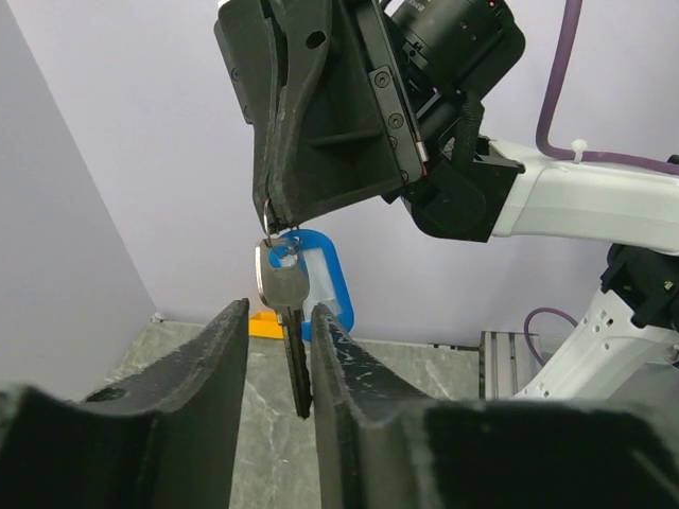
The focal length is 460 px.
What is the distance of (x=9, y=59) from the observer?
668 mm

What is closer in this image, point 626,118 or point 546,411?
point 546,411

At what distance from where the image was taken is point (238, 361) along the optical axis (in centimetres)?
10.9

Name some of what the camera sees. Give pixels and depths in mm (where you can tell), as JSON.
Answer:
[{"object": "bright-blue plastic oval tag", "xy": [329, 278]}, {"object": "thin metal keyring", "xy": [272, 235]}, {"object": "silvery metal key", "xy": [282, 284], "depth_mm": 137}]

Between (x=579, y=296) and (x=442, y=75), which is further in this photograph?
(x=579, y=296)

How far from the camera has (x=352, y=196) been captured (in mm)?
171

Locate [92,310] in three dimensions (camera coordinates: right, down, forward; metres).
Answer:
(-0.482, 0.109, 0.850)

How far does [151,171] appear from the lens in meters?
0.80

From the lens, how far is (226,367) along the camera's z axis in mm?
94

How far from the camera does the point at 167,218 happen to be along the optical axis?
865mm

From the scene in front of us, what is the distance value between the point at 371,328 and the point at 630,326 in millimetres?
539

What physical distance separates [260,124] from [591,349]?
419 millimetres

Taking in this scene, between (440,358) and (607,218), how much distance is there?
52.6 cm

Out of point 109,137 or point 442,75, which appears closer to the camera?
point 442,75

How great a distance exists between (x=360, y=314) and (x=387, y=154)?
2.386 ft

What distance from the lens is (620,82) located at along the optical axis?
0.59 metres

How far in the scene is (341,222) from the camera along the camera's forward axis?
2.577ft

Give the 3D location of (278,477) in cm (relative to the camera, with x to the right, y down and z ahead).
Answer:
(-9.2, 33.6, 67.8)
